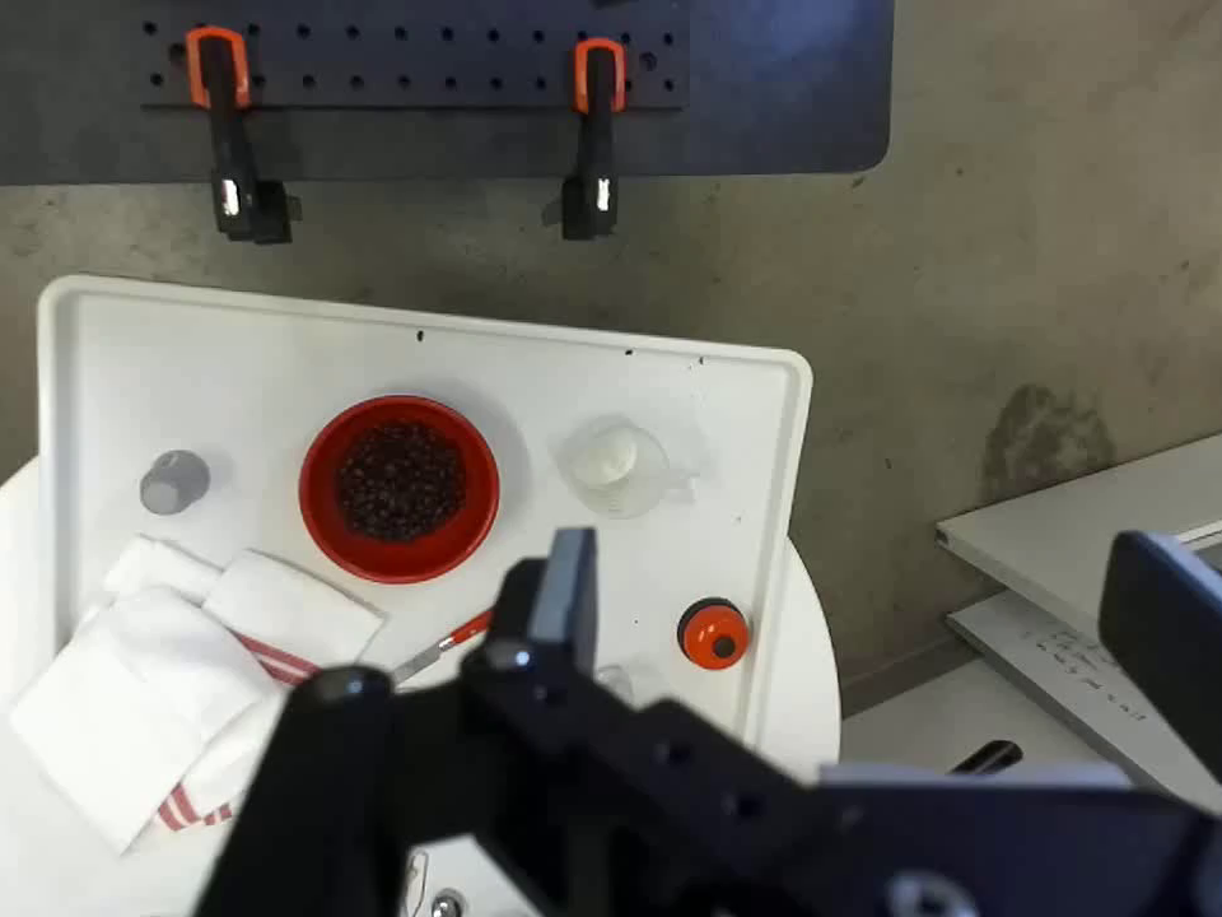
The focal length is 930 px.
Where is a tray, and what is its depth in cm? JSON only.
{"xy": [428, 320], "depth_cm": 81.4}
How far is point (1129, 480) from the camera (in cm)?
176.8
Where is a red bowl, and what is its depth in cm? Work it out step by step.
Location: (401, 562)
Endpoints: (299, 489), (499, 489)
Size in pixels = 499 - 299 = 200 px
True size ≈ 16.7 cm
Depth = focal length · true size / size in pixels = 930 · 16.7 / 200 = 77.7 cm
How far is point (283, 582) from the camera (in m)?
0.824
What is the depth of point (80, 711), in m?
0.768
